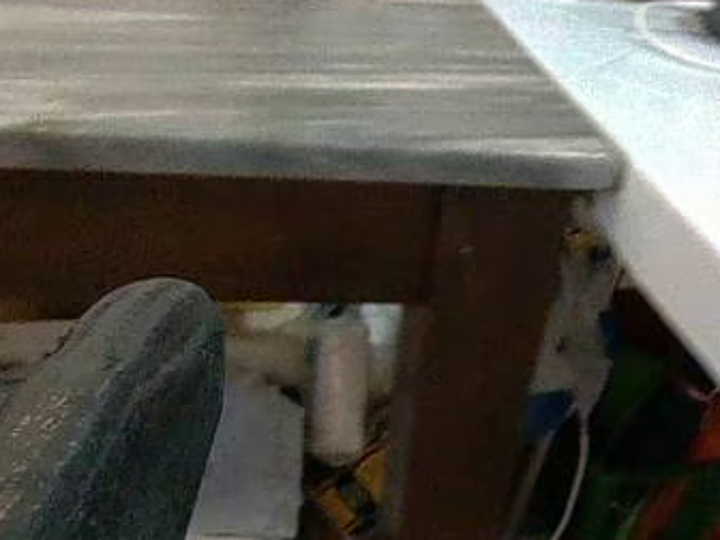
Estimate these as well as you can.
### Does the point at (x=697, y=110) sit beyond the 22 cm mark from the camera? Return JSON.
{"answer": true}

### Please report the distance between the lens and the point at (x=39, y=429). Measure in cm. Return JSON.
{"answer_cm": 7}

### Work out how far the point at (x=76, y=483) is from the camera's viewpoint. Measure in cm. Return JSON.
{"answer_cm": 7}

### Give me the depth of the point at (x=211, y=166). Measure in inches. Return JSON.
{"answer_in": 13}

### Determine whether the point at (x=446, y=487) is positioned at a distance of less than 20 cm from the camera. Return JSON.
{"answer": false}

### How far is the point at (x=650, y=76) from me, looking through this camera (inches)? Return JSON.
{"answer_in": 19}

